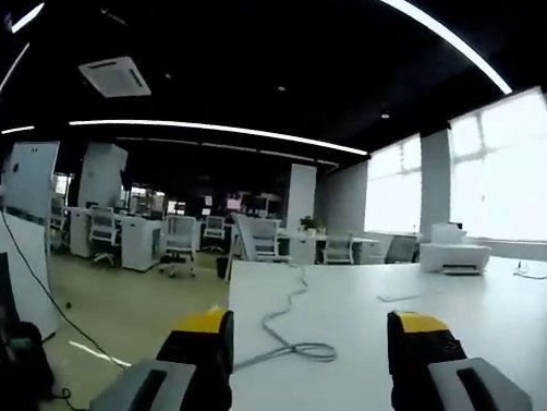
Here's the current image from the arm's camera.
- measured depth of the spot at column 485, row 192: 6.4 feet
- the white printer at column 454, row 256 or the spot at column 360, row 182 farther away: the spot at column 360, row 182
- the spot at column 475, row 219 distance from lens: 6.8 feet
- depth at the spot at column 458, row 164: 7.9 feet
